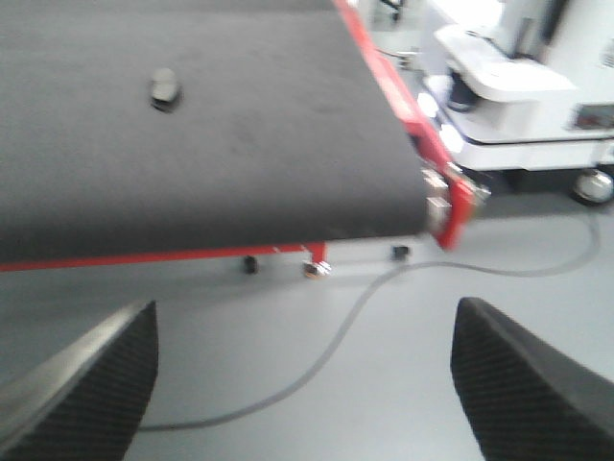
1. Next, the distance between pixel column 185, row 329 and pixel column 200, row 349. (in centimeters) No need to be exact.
8 centimeters.
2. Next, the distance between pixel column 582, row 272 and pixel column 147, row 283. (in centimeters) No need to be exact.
141 centimeters.
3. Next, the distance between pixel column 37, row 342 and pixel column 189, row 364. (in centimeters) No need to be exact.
41 centimeters.
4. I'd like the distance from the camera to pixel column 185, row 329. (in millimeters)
1324 millimeters.
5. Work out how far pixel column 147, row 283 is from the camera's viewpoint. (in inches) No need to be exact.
57 inches.
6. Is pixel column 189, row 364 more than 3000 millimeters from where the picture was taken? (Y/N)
N.
